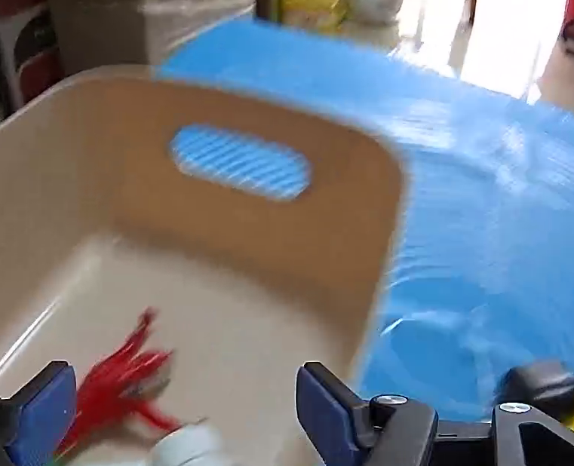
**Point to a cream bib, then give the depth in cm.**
This image doesn't seem to have a cream bib in it.

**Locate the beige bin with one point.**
(17,198)

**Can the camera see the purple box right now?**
no

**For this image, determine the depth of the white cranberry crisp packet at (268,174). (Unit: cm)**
I can't see the white cranberry crisp packet here.

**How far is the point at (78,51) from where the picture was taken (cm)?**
98.4 cm

